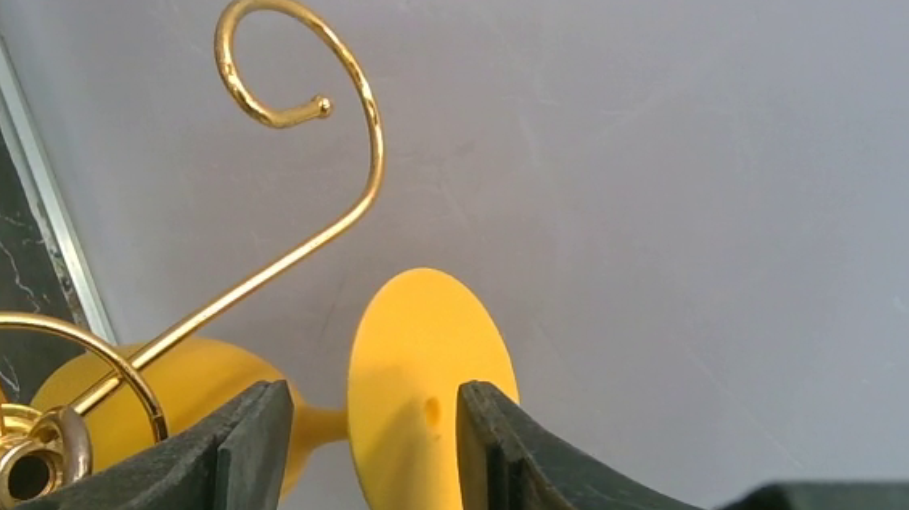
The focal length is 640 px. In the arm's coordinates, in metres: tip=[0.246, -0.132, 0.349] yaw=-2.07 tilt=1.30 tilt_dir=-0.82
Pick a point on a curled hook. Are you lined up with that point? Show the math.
Curled hook: at (374, 134)
Going straight down, the gripper lands at: (367, 390)
Offset right in the image ≈ 0.004 m
Offset up in the image ≈ 0.070 m
Image right, in the arm's axes = (cos(yaw), sin(yaw)) = (cos(-2.07), sin(-2.07)) = (-0.479, -0.878)
Image up, in the arm's axes = (-sin(yaw), cos(yaw)) = (0.878, -0.479)
Move = offset right * image right + offset up * image up = 0.004 * (-0.479, -0.878) + 0.070 * (0.878, -0.479) = (0.060, -0.037) m
Goal = tip + move = (0.246, -0.132) + (0.060, -0.037) = (0.306, -0.169) m
Length of the move = sqrt(0.060^2 + (-0.037)^2) = 0.070 m
Lined up (within 0.02 m)? 0.070 >= 0.02, so no
